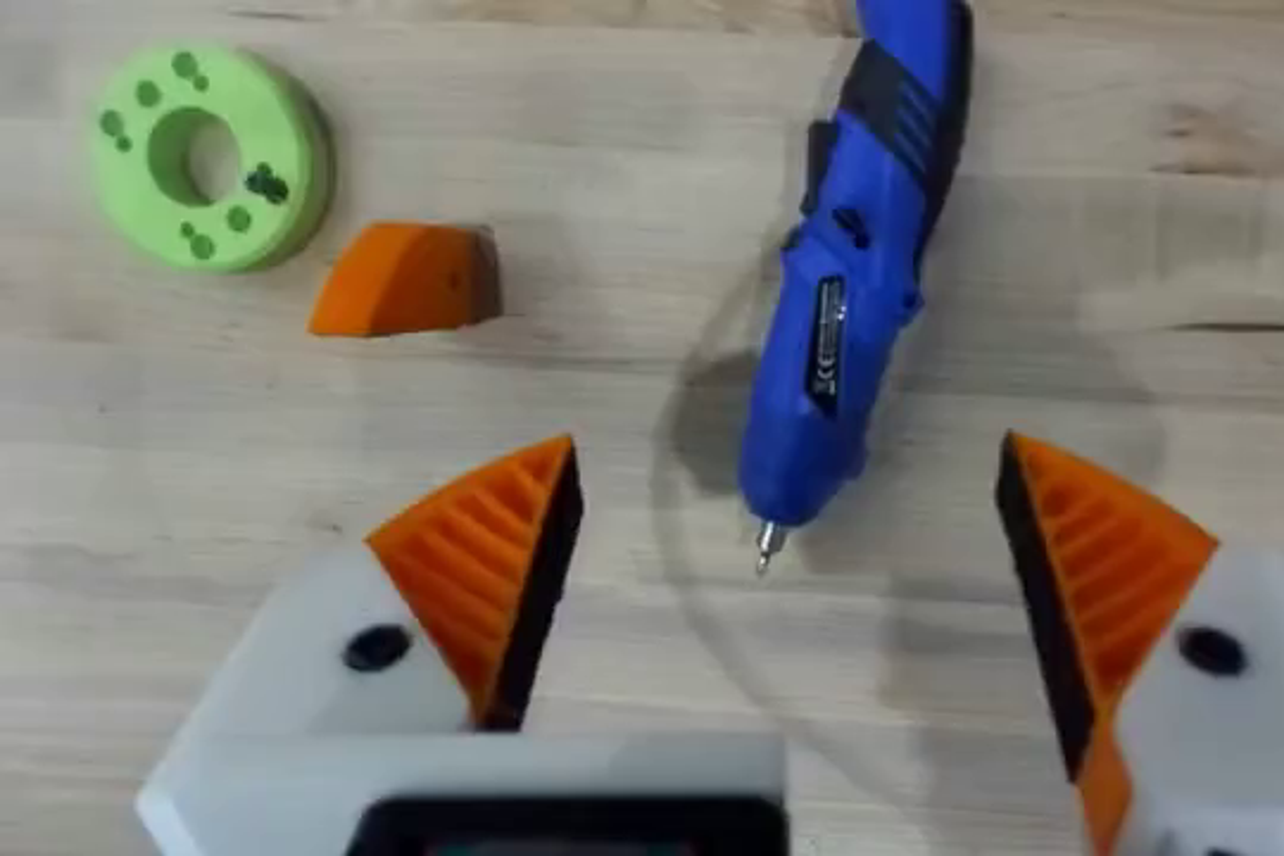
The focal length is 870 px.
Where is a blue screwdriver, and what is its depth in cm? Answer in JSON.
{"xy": [885, 150], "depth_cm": 30.7}
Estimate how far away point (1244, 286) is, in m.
0.34
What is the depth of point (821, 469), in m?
0.32
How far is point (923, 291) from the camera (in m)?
0.35
